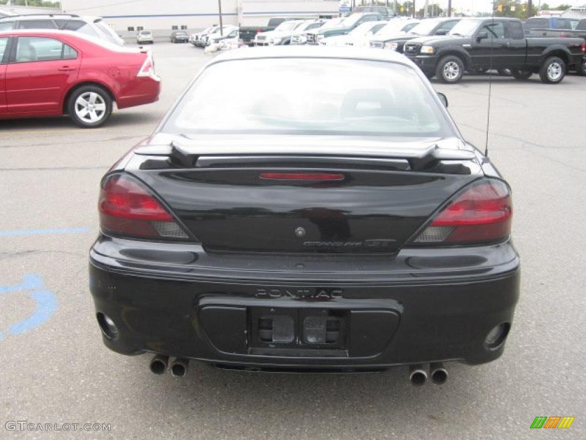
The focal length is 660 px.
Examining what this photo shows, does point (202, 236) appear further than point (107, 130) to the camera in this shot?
No

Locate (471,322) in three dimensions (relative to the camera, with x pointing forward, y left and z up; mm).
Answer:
(2703, -729, -419)

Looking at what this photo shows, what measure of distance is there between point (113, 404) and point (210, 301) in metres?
0.86

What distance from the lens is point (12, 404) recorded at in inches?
121

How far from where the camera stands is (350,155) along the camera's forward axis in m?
2.71

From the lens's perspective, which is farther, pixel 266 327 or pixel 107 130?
pixel 107 130

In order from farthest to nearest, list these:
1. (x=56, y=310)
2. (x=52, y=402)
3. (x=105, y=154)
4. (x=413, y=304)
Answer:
(x=105, y=154)
(x=56, y=310)
(x=52, y=402)
(x=413, y=304)

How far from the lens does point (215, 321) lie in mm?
2650

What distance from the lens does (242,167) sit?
2.67m

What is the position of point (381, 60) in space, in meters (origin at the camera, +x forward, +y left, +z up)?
(4.06, -0.54, 0.98)

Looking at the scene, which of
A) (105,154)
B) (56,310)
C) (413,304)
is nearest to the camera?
(413,304)

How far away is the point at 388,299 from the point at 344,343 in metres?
0.25

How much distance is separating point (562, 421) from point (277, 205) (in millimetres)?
1615

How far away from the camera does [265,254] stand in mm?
2705

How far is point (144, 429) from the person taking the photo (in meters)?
2.89

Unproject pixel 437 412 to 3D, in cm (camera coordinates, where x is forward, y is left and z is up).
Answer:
(303, -66, -88)

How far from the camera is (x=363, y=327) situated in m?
2.63

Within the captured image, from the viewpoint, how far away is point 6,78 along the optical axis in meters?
10.4

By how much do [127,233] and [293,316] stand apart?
801mm

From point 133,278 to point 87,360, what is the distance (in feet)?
3.36

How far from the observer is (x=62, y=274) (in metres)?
4.71

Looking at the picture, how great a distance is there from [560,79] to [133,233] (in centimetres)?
1951

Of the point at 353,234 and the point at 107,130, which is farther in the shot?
the point at 107,130
